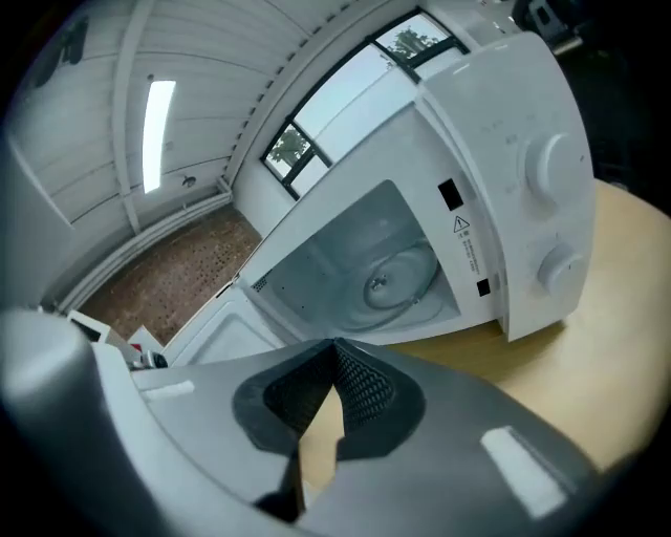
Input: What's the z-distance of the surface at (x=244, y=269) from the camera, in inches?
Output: 9.3 in
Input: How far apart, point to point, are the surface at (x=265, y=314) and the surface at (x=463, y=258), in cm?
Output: 30.9 cm
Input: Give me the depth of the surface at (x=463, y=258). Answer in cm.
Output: 11.8 cm
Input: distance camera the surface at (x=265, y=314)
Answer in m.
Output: 0.279 m
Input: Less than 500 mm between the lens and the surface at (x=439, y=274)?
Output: Yes
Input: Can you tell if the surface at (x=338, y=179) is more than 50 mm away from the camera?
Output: Yes
